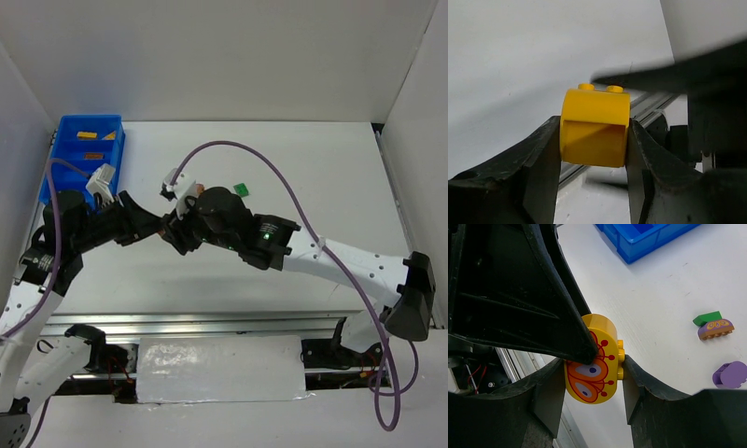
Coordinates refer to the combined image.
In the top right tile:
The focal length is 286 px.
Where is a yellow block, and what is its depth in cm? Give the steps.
Pixel: (594, 125)
Edge pixels: (591, 166), (597, 90)
Span in the image = sqrt((597 - 591)^2 + (166 - 90)^2) = 76 px
True span ≈ 3.7 cm
Distance = focal length * true span / span in the image = 286 * 3.7 / 76 = 13.9 cm
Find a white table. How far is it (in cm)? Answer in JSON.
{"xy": [519, 25], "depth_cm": 44.4}
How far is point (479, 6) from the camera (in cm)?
39.6
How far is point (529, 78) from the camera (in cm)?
44.7
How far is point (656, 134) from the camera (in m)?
0.65
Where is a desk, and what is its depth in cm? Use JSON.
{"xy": [483, 46], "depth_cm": 39.4}
